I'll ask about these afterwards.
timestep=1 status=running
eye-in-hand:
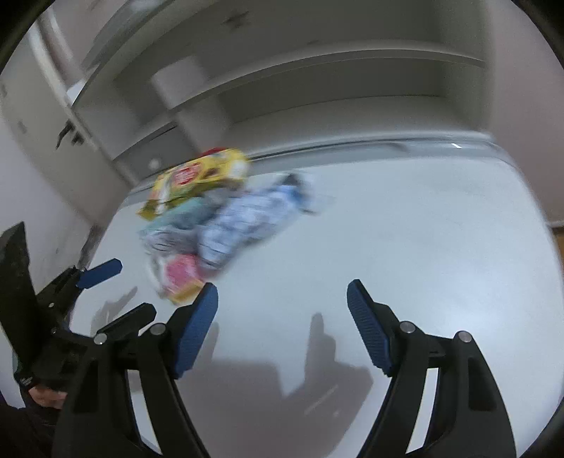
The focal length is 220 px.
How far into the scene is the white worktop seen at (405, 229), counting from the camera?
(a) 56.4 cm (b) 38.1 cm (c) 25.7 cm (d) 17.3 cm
d
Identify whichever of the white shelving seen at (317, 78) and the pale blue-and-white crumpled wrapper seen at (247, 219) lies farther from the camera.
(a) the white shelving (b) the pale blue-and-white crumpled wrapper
a
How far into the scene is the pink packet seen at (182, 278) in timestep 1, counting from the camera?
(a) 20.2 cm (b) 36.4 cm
a
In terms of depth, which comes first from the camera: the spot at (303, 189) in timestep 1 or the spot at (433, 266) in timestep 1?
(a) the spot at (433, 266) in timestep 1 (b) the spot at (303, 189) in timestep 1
a
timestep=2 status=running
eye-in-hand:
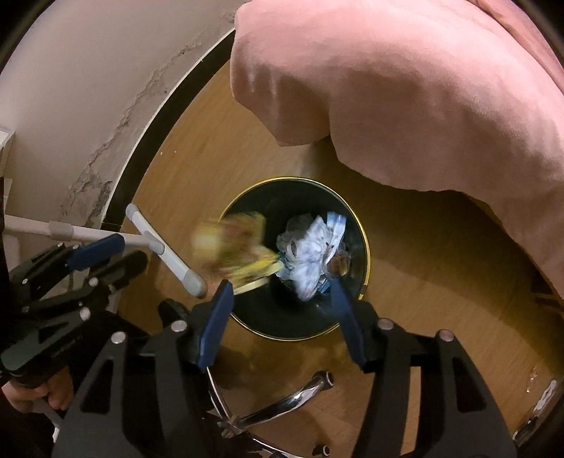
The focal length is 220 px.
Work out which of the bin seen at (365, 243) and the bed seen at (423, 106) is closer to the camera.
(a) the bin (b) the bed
b
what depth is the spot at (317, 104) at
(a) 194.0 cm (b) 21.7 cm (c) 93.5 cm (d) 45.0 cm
b
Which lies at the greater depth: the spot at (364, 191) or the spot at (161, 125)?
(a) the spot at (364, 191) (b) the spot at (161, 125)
b
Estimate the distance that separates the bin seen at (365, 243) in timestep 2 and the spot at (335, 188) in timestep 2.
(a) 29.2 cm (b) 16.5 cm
a
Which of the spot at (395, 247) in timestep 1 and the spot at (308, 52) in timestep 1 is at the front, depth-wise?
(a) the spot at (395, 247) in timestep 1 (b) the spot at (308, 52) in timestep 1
a
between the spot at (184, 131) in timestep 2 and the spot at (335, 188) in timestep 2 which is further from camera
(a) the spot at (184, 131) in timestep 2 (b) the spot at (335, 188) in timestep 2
a
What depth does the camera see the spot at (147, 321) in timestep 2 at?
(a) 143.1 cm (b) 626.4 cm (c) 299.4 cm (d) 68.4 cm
d
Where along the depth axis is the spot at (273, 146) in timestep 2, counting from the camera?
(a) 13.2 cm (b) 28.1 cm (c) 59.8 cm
c
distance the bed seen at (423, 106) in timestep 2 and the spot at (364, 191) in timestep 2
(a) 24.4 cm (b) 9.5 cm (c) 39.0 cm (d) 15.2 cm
c
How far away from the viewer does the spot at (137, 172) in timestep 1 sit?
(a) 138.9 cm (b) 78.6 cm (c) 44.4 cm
c
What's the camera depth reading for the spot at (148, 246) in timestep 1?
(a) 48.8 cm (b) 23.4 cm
b
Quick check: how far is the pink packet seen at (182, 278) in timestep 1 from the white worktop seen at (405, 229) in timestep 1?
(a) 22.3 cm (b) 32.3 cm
a
